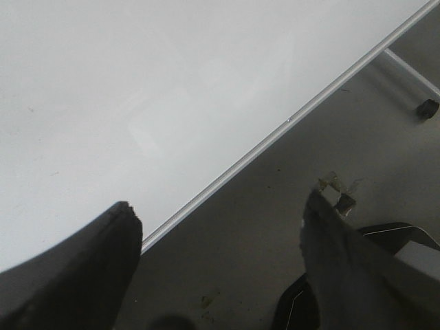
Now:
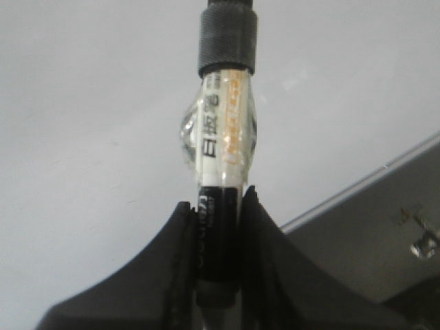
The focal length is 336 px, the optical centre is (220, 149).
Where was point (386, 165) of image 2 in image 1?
[289, 119]
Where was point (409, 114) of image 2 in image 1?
[298, 69]
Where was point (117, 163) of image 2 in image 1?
[35, 131]
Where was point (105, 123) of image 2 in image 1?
[17, 89]
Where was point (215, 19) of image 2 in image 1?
moved
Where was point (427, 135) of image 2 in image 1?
[317, 89]
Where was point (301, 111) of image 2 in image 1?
[207, 70]
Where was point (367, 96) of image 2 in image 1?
[260, 54]
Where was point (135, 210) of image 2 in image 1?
[62, 182]
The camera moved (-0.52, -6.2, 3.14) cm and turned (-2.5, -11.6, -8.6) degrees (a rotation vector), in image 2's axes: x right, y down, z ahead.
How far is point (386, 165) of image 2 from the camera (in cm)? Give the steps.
Same point in image 1: (289, 119)
Lens distortion: small
With the camera's turn undone = (289, 119) rotated by (2.5, 11.6, 8.6) degrees = (370, 118)
Parallax in y = 118 - 165 = -47 px
Pixels from centre = 118 - 149 = -31 px
Depth = (focal length · move down - pixels from centre · move ahead) / parallax = (336 · (-6.2) - (-31) · 3.14) / (-47) = (-2083.2 - (-97.34)) / (-47) = -1985.86 / (-47) = 42.3 cm
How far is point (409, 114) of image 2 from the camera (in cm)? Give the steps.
Same point in image 1: (298, 69)
Lens distortion: small
With the camera's turn undone = (298, 69) rotated by (2.5, 11.6, 8.6) degrees = (389, 66)
Parallax in y = 66 - 114 = -48 px
Pixels from centre = 66 - 149 = -83 px
Depth = (focal length · move down - pixels from centre · move ahead) / parallax = (336 · (-6.2) - (-83) · 3.14) / (-48) = (-2083.2 - (-260.62)) / (-48) = -1822.58 / (-48) = 38.0 cm
